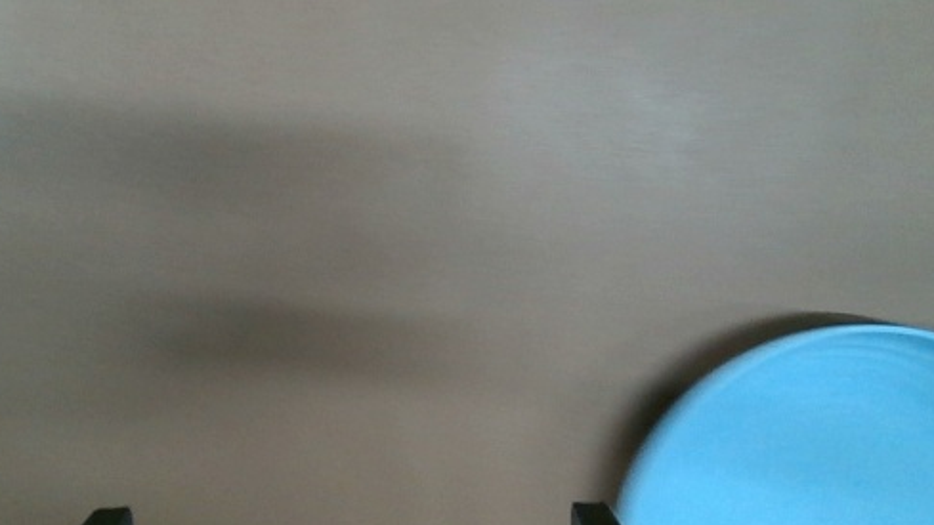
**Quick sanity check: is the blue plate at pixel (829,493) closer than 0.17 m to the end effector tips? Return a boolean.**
False

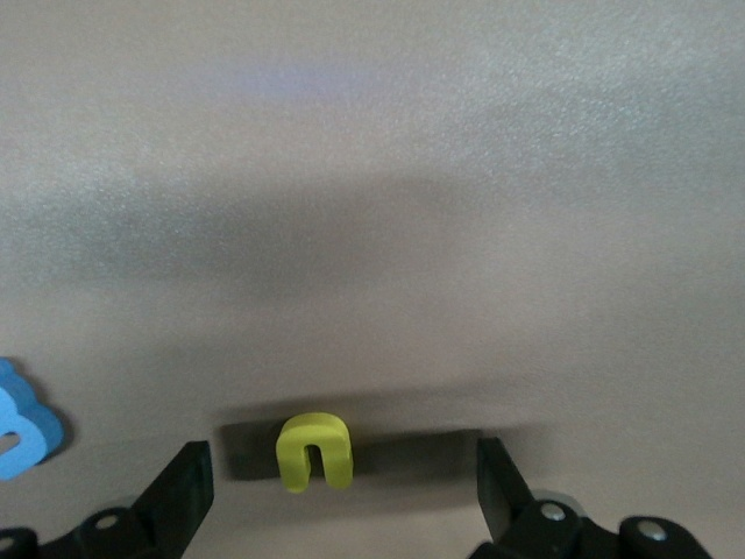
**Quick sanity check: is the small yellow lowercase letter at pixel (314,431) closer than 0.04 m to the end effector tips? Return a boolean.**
True

